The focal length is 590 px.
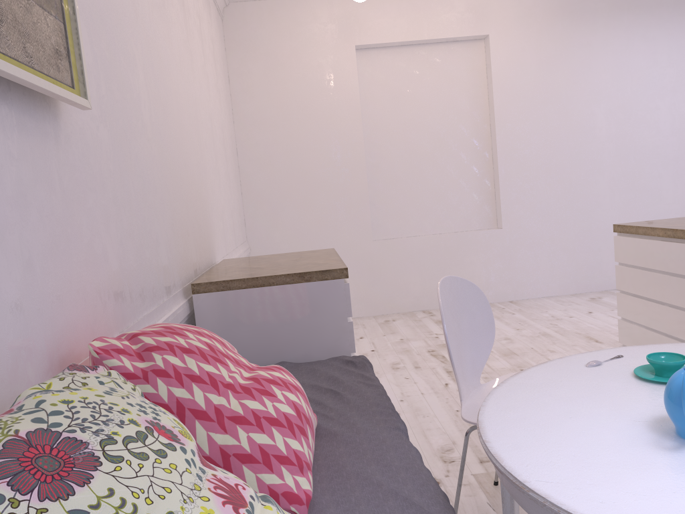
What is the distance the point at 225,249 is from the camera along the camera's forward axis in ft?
12.8

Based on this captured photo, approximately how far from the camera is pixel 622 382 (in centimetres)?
144

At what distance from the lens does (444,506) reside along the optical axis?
4.06 ft

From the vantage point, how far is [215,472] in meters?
0.83

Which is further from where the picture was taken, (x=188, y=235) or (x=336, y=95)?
(x=336, y=95)

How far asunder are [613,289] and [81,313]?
213 inches

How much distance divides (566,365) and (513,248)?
4149 mm

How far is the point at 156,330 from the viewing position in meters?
1.34

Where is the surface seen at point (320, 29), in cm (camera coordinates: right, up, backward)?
(-19, 203, -531)

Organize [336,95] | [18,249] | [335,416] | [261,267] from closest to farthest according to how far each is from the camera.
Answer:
1. [18,249]
2. [335,416]
3. [261,267]
4. [336,95]

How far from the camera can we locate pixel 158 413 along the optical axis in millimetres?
882

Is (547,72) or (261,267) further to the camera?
(547,72)

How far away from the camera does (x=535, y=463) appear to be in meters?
1.07

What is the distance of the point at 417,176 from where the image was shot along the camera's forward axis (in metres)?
5.63

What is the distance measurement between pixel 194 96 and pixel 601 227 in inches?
161

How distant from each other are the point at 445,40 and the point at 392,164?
1230mm

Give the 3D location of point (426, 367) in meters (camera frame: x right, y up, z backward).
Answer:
(0.54, -0.71, -3.81)

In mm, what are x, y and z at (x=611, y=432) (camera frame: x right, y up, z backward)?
(529, -345, -1166)

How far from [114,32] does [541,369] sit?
1635 millimetres

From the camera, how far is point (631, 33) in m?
5.50

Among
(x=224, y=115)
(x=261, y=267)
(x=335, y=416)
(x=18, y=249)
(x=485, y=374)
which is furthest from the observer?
(x=224, y=115)

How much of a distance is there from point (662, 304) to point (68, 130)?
2.77 m
